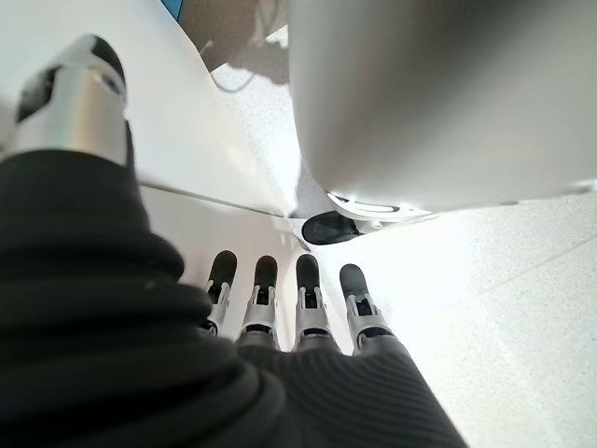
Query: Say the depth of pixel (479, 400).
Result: About 0.556m.
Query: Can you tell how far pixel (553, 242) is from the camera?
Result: About 0.542m.
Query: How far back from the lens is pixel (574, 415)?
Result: About 0.526m.
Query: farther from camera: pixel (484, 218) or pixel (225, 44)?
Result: Pixel (225, 44).
